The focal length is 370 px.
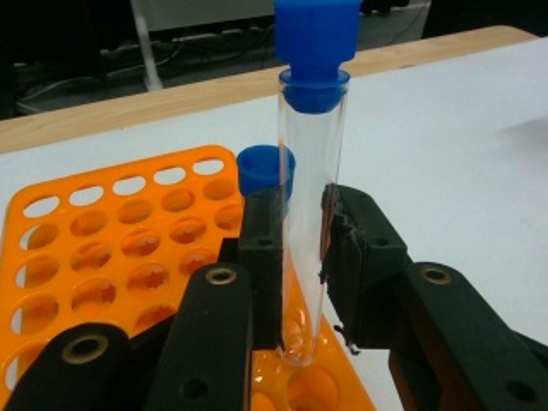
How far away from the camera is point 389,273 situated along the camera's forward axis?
76 millimetres

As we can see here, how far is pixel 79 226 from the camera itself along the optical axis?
0.188m

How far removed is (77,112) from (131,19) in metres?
1.747

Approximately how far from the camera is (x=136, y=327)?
5.75 inches

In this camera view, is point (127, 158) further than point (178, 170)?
Yes

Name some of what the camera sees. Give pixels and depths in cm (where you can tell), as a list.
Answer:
- clear tube (307,197)
- orange rack (88,249): 17.4 cm

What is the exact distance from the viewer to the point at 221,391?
4.8cm

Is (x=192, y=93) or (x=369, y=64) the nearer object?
(x=192, y=93)

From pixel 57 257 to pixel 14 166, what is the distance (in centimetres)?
16.8

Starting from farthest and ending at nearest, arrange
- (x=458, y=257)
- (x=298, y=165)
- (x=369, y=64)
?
(x=369, y=64)
(x=458, y=257)
(x=298, y=165)

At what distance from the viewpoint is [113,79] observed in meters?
1.722

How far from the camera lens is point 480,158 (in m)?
0.304

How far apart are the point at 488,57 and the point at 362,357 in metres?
0.424

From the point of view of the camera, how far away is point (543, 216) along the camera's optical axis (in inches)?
10.13

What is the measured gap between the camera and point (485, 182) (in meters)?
0.283

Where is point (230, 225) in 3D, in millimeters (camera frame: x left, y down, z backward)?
(22, 10, -187)

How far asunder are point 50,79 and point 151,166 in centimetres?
186.4

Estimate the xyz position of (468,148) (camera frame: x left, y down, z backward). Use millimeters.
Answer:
(-164, -48, -314)
